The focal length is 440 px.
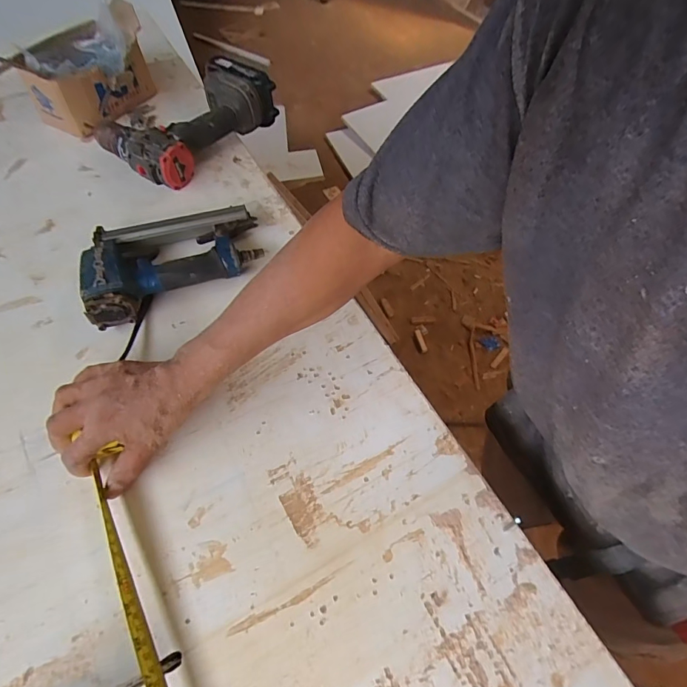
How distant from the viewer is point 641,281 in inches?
8.44

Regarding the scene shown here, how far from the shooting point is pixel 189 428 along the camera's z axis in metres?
0.43

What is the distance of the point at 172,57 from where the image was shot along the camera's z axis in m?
0.79

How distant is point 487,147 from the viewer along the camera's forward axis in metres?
0.25

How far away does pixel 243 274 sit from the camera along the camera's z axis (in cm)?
53.2

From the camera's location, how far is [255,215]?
0.59 meters

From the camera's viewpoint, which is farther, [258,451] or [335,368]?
[335,368]

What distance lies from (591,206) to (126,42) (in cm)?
75.3

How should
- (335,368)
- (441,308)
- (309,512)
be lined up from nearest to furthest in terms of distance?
(309,512)
(335,368)
(441,308)

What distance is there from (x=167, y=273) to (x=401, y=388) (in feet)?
0.95

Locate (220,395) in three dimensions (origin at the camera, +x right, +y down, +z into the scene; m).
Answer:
(-0.127, 0.054, 0.453)

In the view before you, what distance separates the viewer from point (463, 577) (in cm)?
37.1

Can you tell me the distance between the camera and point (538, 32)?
7.68 inches

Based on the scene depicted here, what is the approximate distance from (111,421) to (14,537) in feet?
0.43

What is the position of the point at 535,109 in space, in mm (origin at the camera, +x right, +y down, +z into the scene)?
(91, -110, 207)

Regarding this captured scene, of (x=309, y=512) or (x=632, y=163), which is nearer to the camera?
(x=632, y=163)

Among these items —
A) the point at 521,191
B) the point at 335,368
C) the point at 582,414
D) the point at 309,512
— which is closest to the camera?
the point at 521,191

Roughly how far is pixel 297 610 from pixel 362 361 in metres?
0.24

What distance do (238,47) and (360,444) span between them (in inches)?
95.17

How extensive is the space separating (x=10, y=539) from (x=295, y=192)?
57.71 inches

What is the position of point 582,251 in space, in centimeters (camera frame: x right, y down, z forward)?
(13.3, -5.1, 24.3)

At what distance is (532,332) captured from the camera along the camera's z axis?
319 mm

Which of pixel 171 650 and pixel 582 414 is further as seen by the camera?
pixel 171 650
